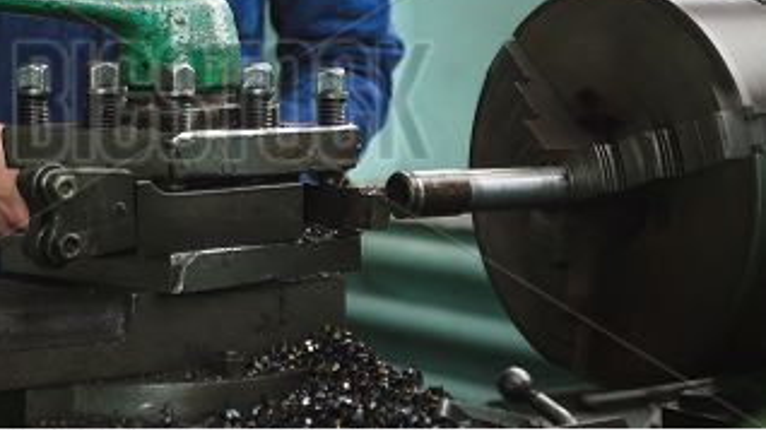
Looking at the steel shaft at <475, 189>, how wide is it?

~2.6 cm.

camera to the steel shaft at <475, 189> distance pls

~115.4 cm.

